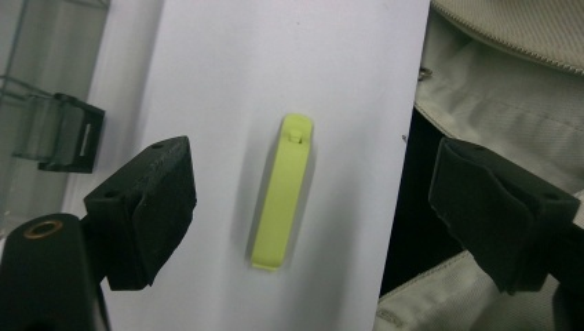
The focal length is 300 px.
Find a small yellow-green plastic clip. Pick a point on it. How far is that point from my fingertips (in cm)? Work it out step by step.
Where the fingertips would meet: at (318, 170), depth ~ 11.2 cm
Small yellow-green plastic clip: at (283, 200), depth ~ 12.6 cm
Forward = object depth - fingertip depth = 12.6 - 11.2 = 1.4 cm
Right of the fingertips ~ -1.4 cm
Down from the fingertips ~ 1.3 cm
Distance = sqrt(forward**2 + right**2 + down**2) = sqrt(1.4**2 + (-1.4)**2 + 1.3**2) = 2.4 cm
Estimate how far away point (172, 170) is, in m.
0.084
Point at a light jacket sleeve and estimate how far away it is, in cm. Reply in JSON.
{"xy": [495, 83], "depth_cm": 18.5}
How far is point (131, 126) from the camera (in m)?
0.129
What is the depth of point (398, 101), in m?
0.143
